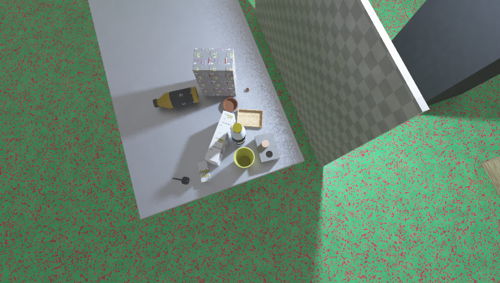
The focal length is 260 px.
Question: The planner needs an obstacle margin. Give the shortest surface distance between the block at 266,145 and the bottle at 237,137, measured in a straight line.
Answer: 2.9 cm.

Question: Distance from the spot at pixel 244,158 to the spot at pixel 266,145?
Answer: 9.3 cm.

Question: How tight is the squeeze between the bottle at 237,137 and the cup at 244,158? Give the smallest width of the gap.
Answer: 2.5 cm.

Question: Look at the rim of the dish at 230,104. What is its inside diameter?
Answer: 4.9 cm.

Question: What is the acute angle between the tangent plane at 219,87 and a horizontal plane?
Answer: 90 degrees.

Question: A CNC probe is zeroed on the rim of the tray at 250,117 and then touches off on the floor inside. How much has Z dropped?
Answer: 1.0 cm.

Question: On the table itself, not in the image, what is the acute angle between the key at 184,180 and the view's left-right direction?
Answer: 11 degrees.

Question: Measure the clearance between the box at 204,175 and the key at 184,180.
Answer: 4.0 cm.

